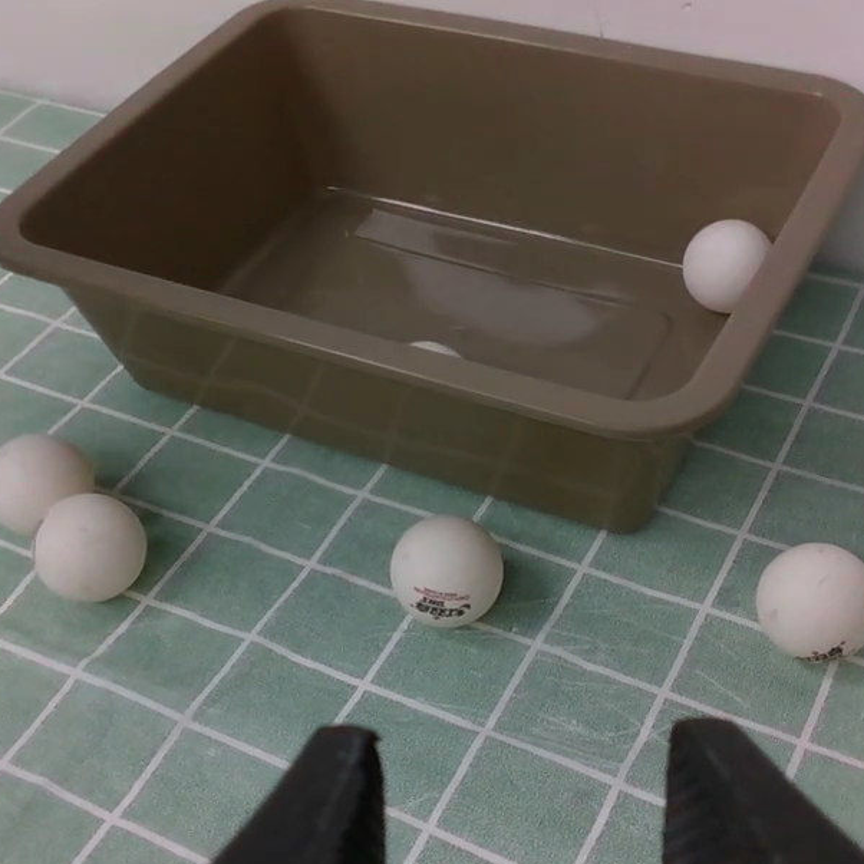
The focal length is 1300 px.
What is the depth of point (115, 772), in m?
0.439
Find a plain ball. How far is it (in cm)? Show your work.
Pixel: (815, 590)
Endpoints: (818, 544), (818, 659)
Apparent size = 659 − 544 = 115 px
Physical size ≈ 3.8 cm
Depth = focal length × physical size / apparent size = 1300 × 3.8 / 115 = 43.0 cm
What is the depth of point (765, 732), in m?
0.430
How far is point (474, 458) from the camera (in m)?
0.489
